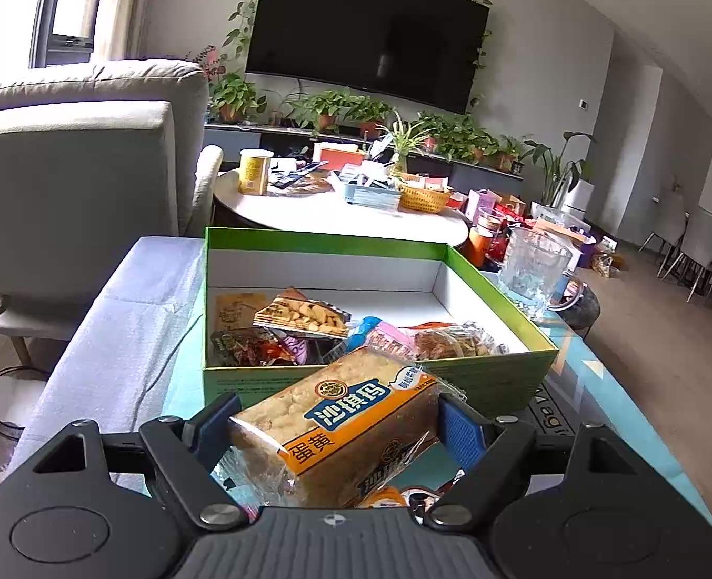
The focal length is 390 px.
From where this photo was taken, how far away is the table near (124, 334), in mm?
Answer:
300 millimetres
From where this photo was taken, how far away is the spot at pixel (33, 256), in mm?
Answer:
596 millimetres
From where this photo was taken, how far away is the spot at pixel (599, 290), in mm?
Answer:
2347 millimetres
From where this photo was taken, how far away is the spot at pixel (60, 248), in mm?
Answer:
598 millimetres
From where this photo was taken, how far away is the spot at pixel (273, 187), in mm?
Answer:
1094 millimetres
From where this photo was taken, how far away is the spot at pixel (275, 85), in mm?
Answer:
2338 millimetres
